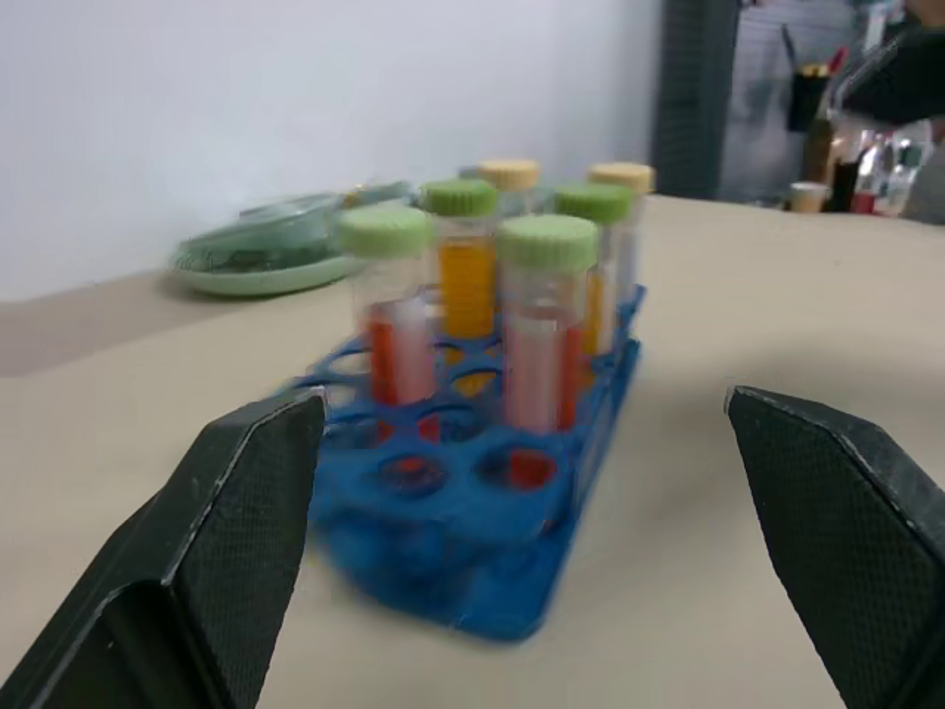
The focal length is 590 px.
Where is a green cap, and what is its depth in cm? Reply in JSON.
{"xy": [550, 242], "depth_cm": 18.9}
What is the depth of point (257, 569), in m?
0.071
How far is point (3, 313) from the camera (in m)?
0.495
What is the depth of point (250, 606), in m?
0.069
